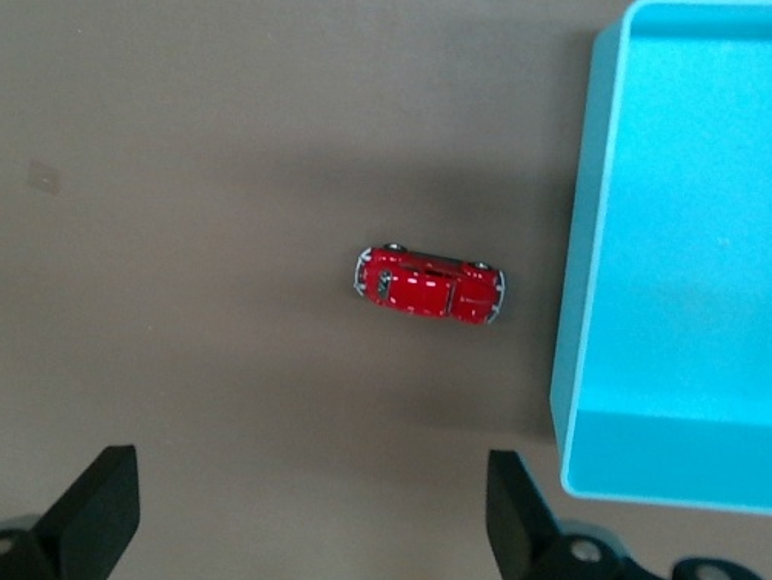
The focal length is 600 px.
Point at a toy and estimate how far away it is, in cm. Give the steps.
Pixel: (428, 286)
Opposite edges: (356, 269), (502, 301)
Apparent size = sqrt((502 - 356)^2 + (301 - 269)^2) = 149 px
Physical size ≈ 11.5 cm
Distance from the camera = focal length * physical size / apparent size = 600 * 11.5 / 149 = 46.3 cm
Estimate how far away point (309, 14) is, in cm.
43.5
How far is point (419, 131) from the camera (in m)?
0.448
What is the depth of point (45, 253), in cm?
51.3
